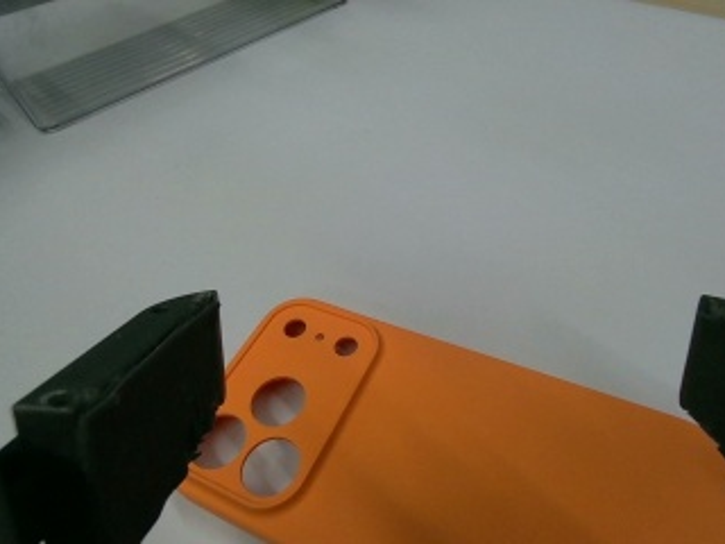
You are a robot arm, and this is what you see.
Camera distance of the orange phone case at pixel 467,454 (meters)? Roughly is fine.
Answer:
Roughly 0.13 meters.
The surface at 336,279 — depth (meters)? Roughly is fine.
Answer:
The surface at 336,279 sits about 0.20 meters away.
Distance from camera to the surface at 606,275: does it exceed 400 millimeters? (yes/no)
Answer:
no
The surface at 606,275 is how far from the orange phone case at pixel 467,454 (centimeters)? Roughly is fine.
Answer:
Estimated: 9 centimeters.
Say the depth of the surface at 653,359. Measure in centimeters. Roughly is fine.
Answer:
About 16 centimeters.
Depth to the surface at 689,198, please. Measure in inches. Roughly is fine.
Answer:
It's 8 inches away.
